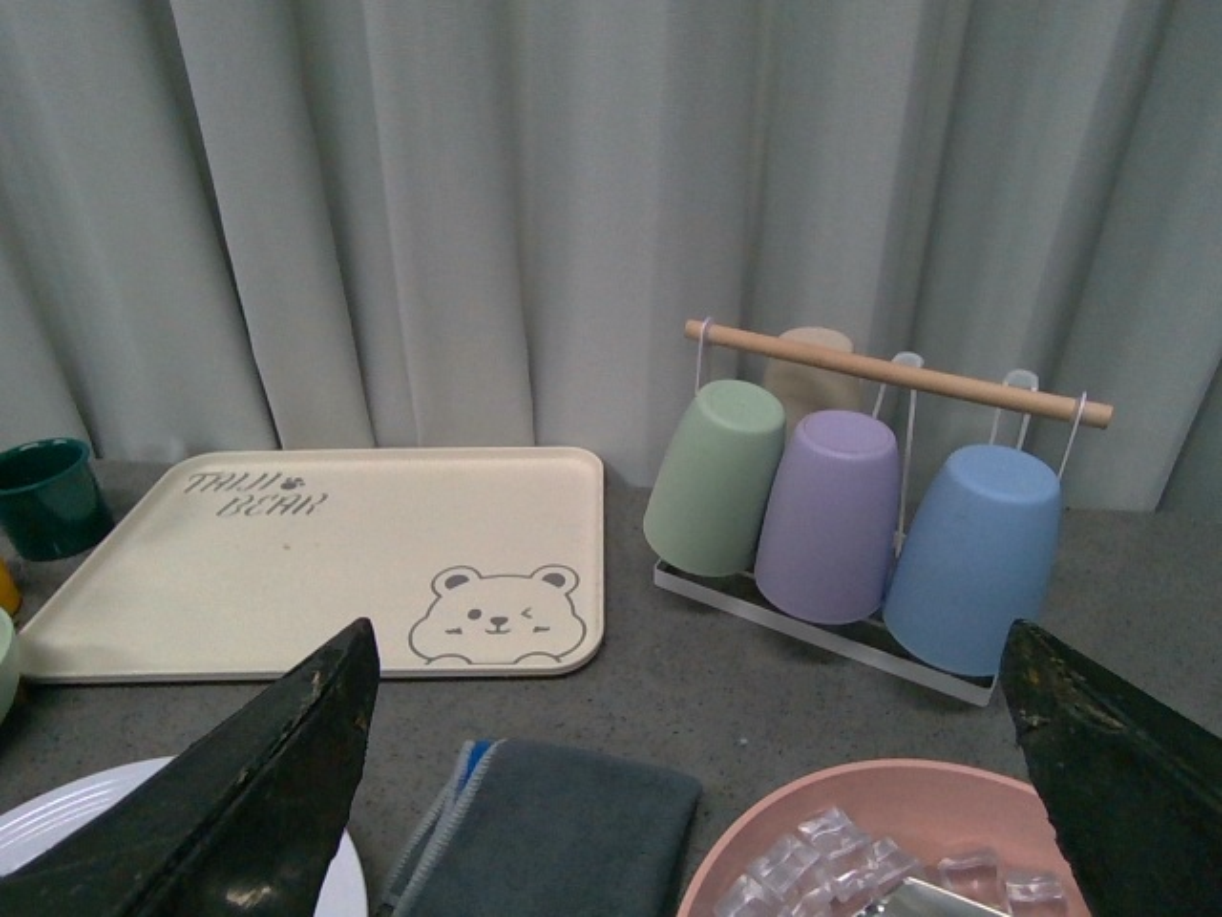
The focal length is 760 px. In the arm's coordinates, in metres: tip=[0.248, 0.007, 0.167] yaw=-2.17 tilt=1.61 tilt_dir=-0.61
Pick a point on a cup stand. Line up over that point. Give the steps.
Cup stand: at (898, 373)
Spot straight below the gripper: below the picture
Offset right in the picture ≈ 0.164 m
Offset up in the picture ≈ 0.359 m
Picture right, in the arm's axes = (cos(yaw), sin(yaw)) = (cos(-2.17), sin(-2.17)) = (-0.564, -0.826)
Picture up, in the arm's axes = (-sin(yaw), cos(yaw)) = (0.826, -0.564)
Move = offset right × picture right + offset up × picture up = 0.164 × (-0.564, -0.826) + 0.359 × (0.826, -0.564) = (0.204, -0.338) m
Goal = tip + move = (0.248, 0.007) + (0.204, -0.338) = (0.452, -0.331) m
Distance to move = √(0.204² + (-0.338)²) = 0.395 m
Lined up before the move (within 0.02 m)? 0.395 ≥ 0.02, so no
